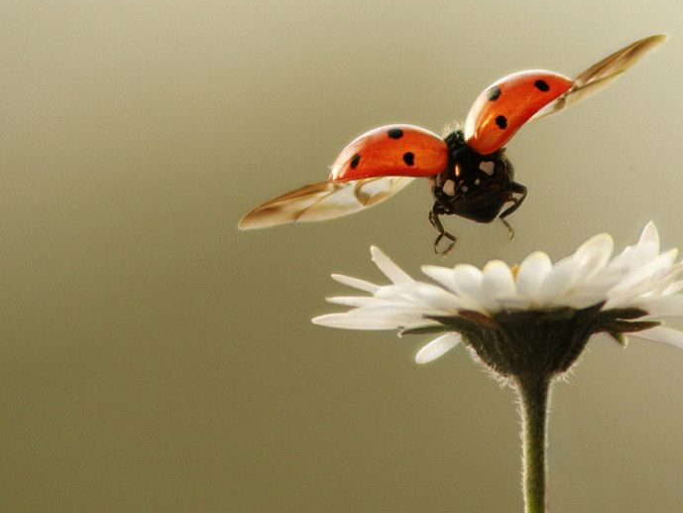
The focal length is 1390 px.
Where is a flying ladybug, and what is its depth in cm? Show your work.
Position in the image: (450, 156)
Endpoints: (242, 227), (664, 37)
Apparent span = sqrt((664 - 242)^2 + (227 - 37)^2) = 463 px
Real span: about 2.1 cm
Depth = focal length * real span / apparent span = 1390 * 2.1 / 463 = 6.3 cm
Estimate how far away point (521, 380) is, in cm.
5.5
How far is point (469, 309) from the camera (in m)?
0.054
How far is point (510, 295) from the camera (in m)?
0.052
